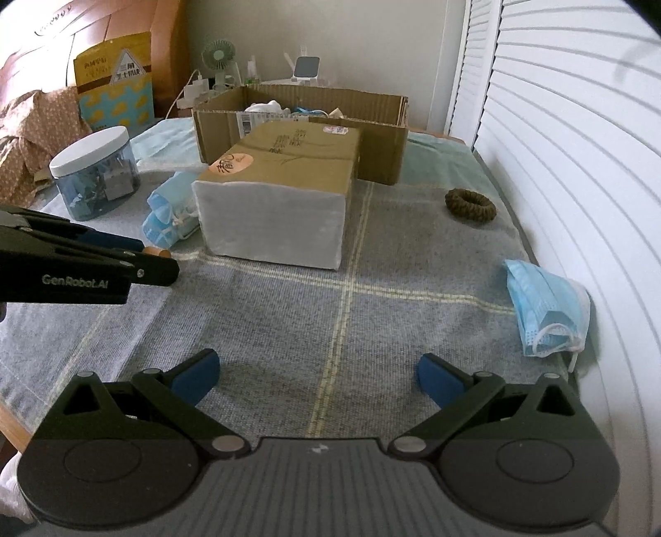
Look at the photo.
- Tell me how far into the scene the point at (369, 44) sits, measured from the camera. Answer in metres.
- about 0.724m
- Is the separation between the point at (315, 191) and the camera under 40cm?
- yes
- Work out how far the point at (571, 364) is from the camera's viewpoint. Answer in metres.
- about 0.139m
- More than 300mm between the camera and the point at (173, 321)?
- no
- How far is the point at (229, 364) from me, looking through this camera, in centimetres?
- about 15.1cm
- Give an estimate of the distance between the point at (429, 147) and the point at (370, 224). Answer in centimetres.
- about 23.4cm
